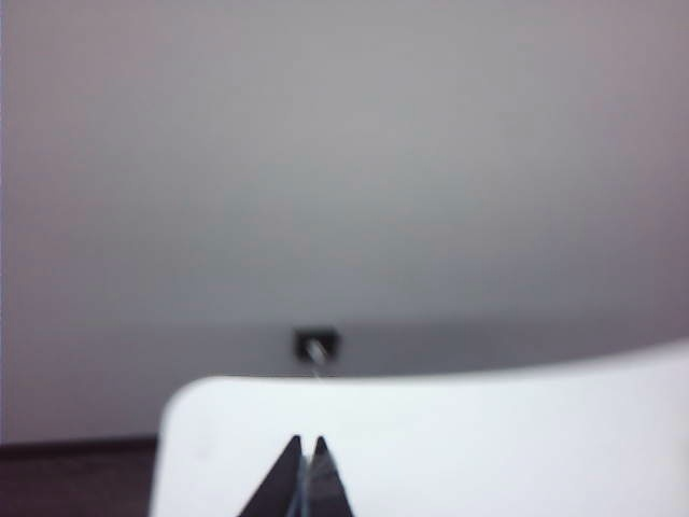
Prompt: What's the minimum gripper opening that fits around the small dark wall socket at pixel [317, 344], in m?
Response: 0.093

Prompt: distance from camera to the small dark wall socket at pixel [317, 344], in m?
Response: 1.021

